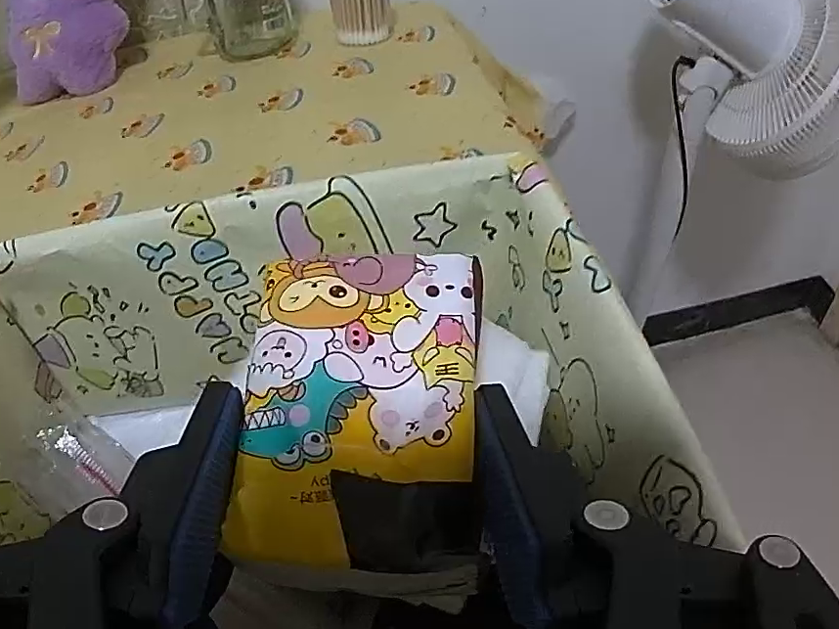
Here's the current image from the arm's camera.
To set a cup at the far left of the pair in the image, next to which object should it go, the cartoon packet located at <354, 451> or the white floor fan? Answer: the cartoon packet
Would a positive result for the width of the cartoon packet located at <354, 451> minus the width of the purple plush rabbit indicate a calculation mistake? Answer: yes
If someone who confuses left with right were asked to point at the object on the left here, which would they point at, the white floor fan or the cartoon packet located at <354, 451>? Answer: the white floor fan
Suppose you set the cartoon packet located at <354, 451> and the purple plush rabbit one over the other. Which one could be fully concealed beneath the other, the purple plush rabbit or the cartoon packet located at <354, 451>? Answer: the cartoon packet
